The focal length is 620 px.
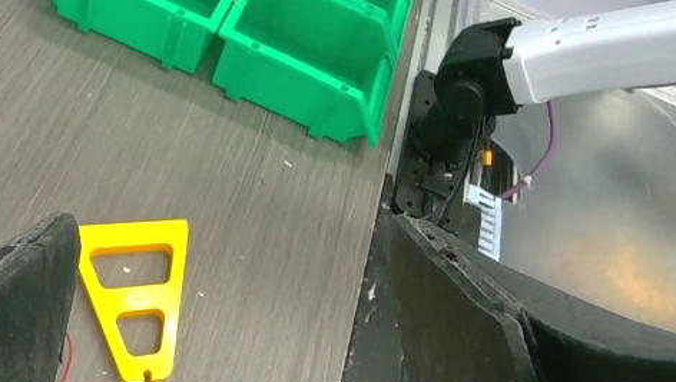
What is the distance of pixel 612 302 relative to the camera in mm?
664

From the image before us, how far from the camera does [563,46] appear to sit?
1.700 ft

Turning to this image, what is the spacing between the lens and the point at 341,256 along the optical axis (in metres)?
0.565

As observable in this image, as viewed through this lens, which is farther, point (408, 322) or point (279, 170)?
point (279, 170)

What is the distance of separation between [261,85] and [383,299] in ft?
0.744

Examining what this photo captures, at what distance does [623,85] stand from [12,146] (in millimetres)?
501

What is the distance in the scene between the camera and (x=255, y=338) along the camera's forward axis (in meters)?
0.495

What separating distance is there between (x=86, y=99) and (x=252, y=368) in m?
0.279

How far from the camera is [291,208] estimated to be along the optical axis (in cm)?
56.9

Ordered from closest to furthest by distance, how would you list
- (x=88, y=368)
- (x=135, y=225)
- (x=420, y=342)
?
1. (x=420, y=342)
2. (x=88, y=368)
3. (x=135, y=225)

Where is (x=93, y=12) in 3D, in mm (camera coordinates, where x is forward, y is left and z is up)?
(550, 230, 169)

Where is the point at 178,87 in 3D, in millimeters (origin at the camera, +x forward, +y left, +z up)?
(585, 156, 100)

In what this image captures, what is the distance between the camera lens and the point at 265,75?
0.570 metres

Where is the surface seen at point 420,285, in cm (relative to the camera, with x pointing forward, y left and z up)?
(12.8, -1.6, -1.9)

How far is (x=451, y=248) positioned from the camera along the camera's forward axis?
12.3 centimetres

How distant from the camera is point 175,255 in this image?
0.484 metres

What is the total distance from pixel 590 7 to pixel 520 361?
884 mm

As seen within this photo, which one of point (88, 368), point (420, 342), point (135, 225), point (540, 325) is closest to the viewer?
point (540, 325)

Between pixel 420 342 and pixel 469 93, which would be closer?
pixel 420 342

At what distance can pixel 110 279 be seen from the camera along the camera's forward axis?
467mm

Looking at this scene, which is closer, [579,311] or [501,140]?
[579,311]

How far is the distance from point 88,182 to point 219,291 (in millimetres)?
144

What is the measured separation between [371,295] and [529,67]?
0.771ft
